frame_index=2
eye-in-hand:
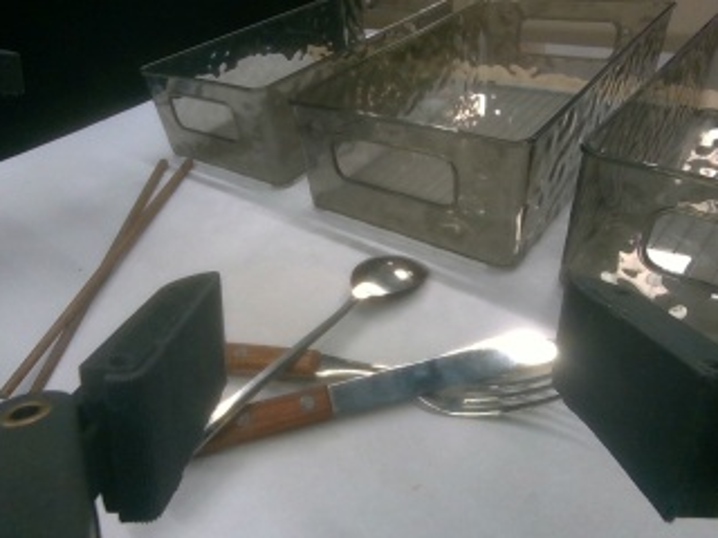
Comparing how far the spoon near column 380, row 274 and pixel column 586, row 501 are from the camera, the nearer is pixel column 586, row 501.
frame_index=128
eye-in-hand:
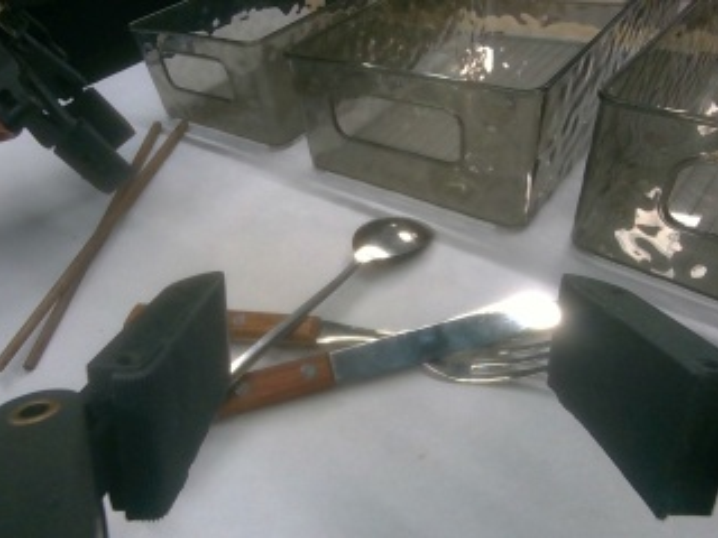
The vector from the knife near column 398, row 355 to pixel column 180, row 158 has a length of 25.6 centimeters.
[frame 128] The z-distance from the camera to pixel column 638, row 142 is 18.9 centimeters.
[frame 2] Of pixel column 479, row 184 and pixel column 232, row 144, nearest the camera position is pixel column 479, row 184.
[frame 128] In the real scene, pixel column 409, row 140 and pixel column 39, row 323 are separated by 21.9 centimeters, point to point.
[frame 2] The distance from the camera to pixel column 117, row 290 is 29.5 centimeters.
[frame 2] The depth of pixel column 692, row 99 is 35.6 centimeters.
